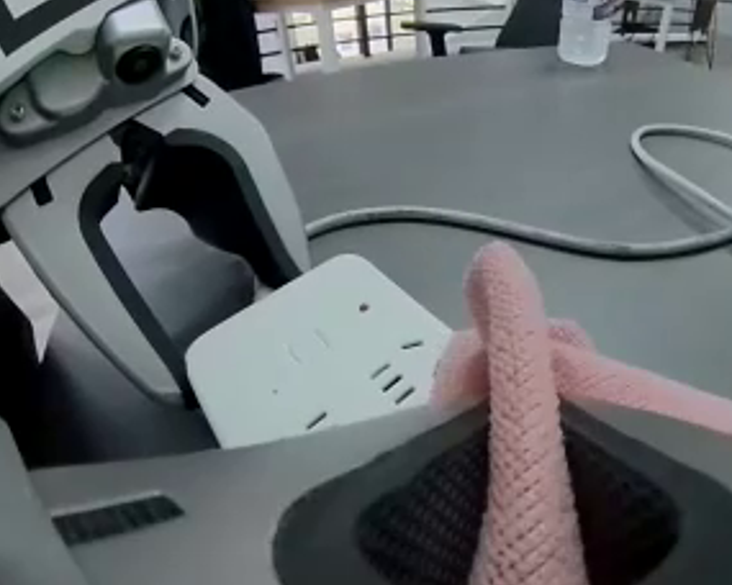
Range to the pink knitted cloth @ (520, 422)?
The pink knitted cloth @ (520, 422) appears at a camera distance of 3.3 inches.

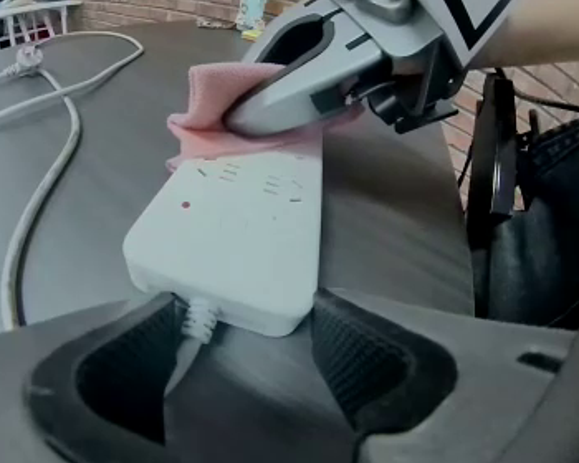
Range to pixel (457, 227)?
Pixel (457, 227) appears at a camera distance of 8.7 inches.

